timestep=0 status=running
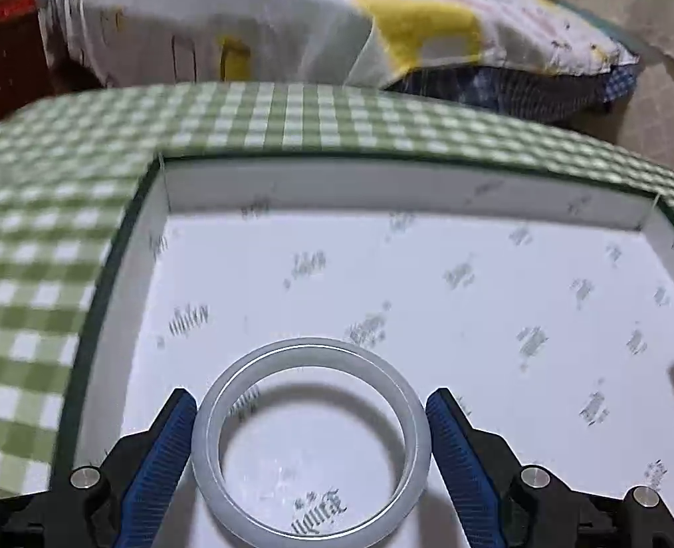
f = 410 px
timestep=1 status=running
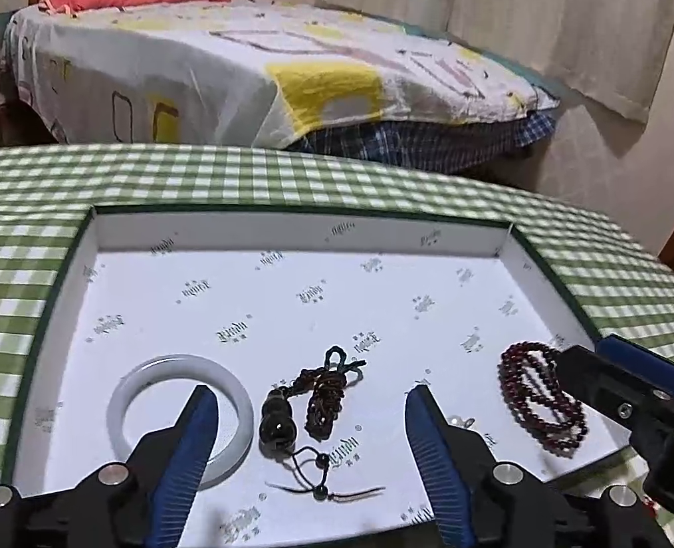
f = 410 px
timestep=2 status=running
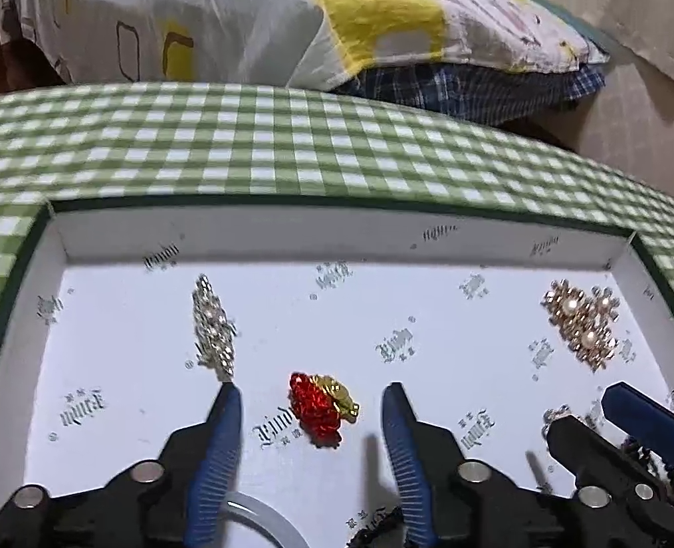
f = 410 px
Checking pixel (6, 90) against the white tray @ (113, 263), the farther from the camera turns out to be pixel (6, 90).
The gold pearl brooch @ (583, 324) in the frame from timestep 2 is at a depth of 187 millimeters.
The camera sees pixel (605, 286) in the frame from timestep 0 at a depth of 200 millimeters.
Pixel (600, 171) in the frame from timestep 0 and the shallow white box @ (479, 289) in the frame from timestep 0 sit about 276 millimeters from each other.
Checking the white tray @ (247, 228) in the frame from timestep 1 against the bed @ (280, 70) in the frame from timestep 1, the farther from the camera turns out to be the bed.
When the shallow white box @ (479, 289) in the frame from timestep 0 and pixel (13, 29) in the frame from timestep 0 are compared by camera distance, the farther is pixel (13, 29) in the frame from timestep 0.
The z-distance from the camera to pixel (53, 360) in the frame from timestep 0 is 137 millimeters.
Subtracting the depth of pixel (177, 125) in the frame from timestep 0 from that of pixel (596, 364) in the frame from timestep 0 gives -144 millimeters.
